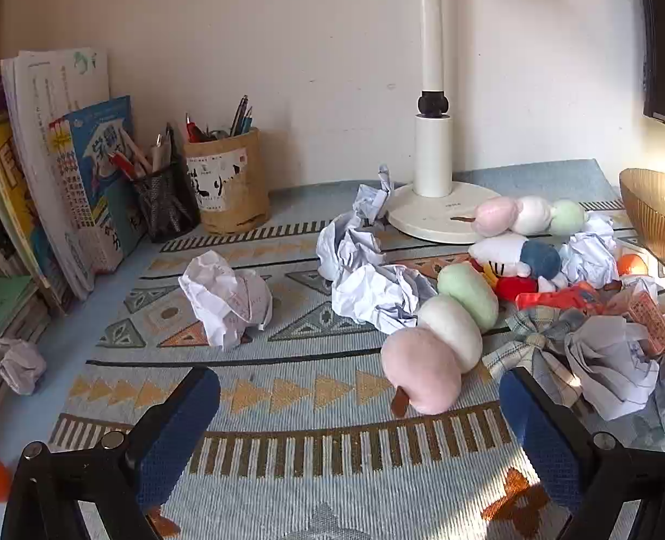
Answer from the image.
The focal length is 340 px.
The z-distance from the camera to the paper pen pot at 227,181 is 0.370m.
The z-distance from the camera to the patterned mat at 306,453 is 0.167m.
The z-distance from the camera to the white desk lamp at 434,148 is 0.366m.
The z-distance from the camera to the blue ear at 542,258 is 0.233m.
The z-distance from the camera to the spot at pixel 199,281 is 0.219m.
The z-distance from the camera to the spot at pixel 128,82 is 0.371m.
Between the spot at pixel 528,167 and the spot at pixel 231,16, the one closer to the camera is the spot at pixel 231,16.
